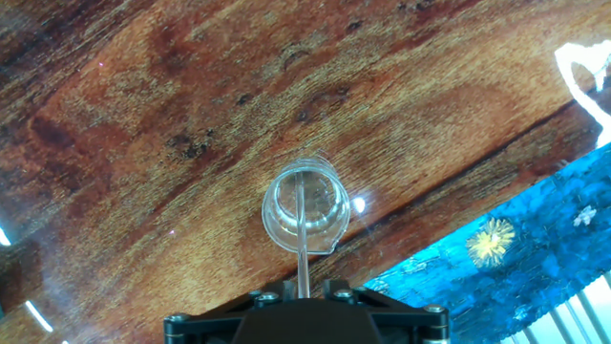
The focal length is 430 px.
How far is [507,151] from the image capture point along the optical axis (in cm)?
51.5

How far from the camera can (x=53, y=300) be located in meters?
0.555

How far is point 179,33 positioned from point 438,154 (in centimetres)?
33.3

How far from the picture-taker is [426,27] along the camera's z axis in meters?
0.490

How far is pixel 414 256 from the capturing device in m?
0.540

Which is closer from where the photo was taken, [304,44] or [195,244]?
[304,44]

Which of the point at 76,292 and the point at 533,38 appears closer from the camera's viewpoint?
the point at 533,38

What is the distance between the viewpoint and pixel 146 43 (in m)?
0.496

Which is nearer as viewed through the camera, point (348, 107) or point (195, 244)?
point (348, 107)

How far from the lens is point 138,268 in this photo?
54.6 cm

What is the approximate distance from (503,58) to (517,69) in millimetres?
21

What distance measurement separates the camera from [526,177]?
520 mm

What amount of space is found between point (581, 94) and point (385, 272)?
0.312 metres

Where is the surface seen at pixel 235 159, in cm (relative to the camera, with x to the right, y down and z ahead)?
(-9.0, -2.3, 52.0)

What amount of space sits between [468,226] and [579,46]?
242mm

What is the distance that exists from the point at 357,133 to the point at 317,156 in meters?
0.055

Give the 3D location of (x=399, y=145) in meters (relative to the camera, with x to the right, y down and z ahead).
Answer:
(0.108, -0.039, 0.515)

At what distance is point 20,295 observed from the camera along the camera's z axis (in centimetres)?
55.5

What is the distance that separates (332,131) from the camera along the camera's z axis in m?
0.512

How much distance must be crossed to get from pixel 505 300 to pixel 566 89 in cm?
26.7

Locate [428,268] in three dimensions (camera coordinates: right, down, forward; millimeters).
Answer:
(149, 113, 543)
